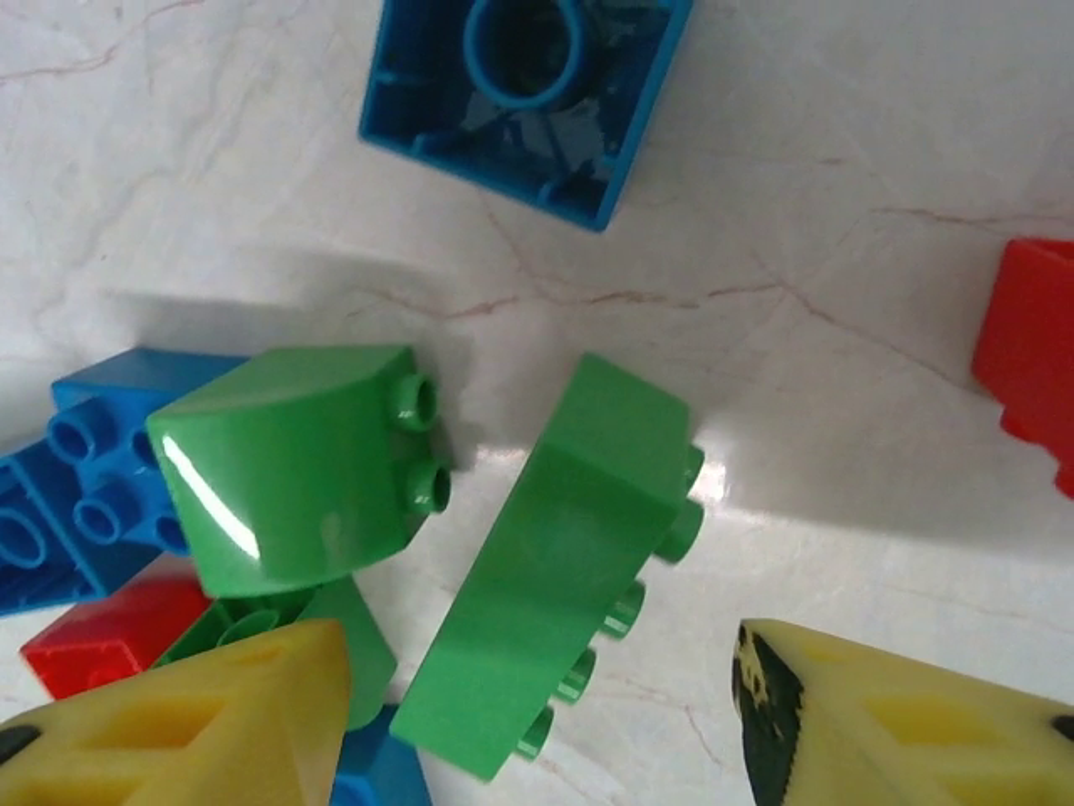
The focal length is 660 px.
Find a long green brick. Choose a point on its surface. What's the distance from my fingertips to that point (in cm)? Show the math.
Where the fingertips would meet: pixel (539, 654), depth ≈ 9.3 cm
Long green brick: pixel (554, 588), depth ≈ 9.0 cm
Ahead = object depth − fingertip depth = 9.0 − 9.3 = -0.3 cm
Right of the fingertips ≈ 0.2 cm
Down from the fingertips ≈ -1.0 cm
Total distance = √(ahead² + right² + down²) = √((-0.3)² + 0.2² + (-1.0)²) = 1.1 cm
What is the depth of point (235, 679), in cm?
7.2
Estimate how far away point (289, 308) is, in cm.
11.7
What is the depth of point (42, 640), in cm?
14.0
